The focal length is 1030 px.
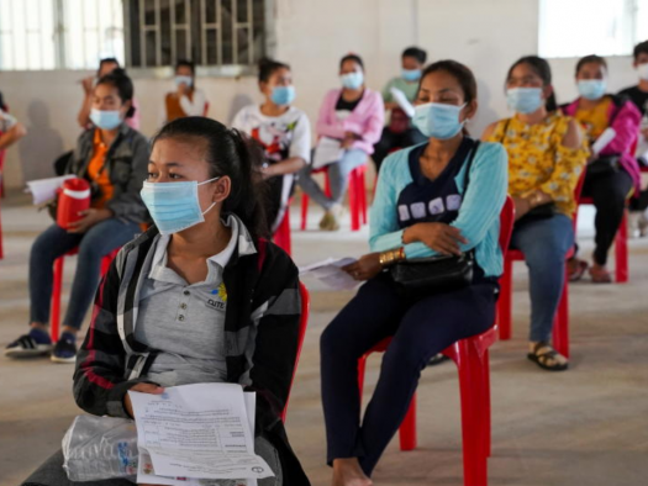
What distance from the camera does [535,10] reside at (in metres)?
9.07

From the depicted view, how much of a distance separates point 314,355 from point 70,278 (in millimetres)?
2121

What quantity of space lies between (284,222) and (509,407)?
2411 millimetres

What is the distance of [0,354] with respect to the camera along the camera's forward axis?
4100mm

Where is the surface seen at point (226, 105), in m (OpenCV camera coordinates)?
(-0.91, -1.29, 9.64)

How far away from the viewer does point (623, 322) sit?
4.44m

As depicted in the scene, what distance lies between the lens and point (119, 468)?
5.83ft

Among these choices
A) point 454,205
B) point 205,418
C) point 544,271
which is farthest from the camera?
point 544,271

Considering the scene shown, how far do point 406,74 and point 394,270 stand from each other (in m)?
5.49

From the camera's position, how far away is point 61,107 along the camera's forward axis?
996cm

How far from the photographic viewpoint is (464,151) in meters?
3.00

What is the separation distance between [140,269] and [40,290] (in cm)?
226

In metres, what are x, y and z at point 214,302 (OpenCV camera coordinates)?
(-0.21, 0.11, 1.94)

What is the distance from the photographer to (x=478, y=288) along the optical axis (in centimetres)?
285

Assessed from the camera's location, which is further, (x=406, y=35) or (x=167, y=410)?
(x=406, y=35)

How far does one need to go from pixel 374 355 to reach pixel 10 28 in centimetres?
732

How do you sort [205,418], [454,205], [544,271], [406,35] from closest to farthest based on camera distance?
[205,418] < [454,205] < [544,271] < [406,35]

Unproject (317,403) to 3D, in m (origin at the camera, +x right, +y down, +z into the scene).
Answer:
(-0.02, 0.53, 3.41)

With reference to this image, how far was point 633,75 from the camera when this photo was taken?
8.94m

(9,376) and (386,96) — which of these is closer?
(9,376)

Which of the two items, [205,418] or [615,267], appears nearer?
[205,418]

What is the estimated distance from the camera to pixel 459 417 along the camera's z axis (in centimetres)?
323

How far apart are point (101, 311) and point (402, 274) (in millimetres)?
1059
